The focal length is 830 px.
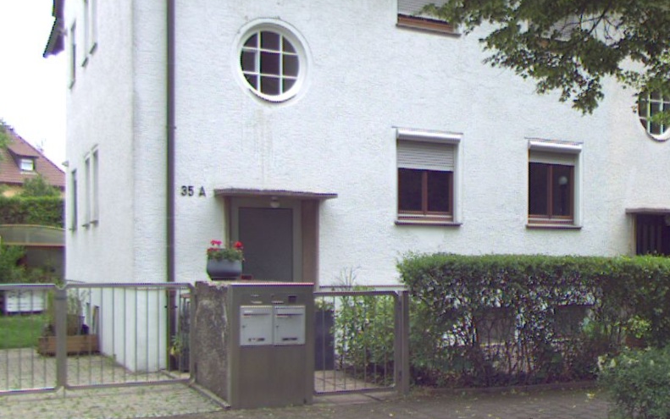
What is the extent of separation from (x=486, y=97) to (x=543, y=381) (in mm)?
5030

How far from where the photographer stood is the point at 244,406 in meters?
8.27

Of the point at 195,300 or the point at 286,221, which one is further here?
the point at 286,221

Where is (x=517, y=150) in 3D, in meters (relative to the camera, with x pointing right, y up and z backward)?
(3.00, 0.94, -13.53)

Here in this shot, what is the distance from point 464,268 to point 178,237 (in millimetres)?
4094

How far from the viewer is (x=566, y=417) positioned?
699 centimetres

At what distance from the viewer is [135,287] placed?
11070 millimetres

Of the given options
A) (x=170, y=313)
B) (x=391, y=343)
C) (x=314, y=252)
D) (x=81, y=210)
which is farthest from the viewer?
(x=81, y=210)

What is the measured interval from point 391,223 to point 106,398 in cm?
520

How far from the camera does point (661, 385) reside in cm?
565

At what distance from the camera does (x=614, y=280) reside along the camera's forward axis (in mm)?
10366

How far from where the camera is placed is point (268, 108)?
11893 millimetres

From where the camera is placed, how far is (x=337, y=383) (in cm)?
984

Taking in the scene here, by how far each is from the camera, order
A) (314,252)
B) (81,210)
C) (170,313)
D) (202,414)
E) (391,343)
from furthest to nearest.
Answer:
(81,210) → (314,252) → (170,313) → (391,343) → (202,414)

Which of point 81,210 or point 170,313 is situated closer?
point 170,313

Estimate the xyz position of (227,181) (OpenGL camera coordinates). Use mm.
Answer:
(-1430, 352, -11616)

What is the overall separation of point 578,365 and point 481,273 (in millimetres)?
1929

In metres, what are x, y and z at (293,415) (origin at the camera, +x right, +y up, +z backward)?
(-0.40, -1.94, -8.17)

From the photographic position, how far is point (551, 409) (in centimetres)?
822

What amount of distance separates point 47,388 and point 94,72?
6010 mm

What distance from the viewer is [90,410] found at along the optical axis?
26.5ft

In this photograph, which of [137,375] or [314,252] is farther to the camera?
[314,252]

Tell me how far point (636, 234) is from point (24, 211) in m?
21.2
